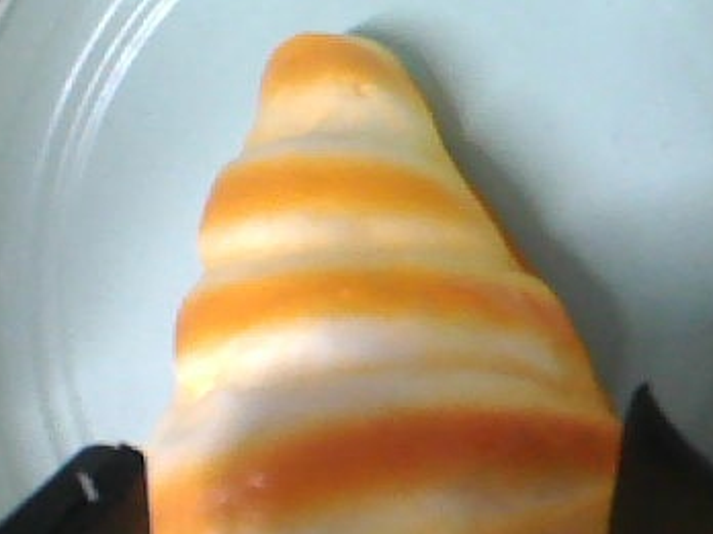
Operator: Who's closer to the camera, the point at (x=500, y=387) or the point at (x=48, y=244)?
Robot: The point at (x=500, y=387).
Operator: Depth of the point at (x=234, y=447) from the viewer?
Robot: About 14.0 centimetres.
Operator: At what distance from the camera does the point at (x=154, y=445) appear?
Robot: About 15.8 centimetres.
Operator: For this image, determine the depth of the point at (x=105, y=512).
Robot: About 10.1 centimetres.
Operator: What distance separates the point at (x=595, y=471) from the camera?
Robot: About 13.9 centimetres.
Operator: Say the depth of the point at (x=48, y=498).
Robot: About 9.9 centimetres.
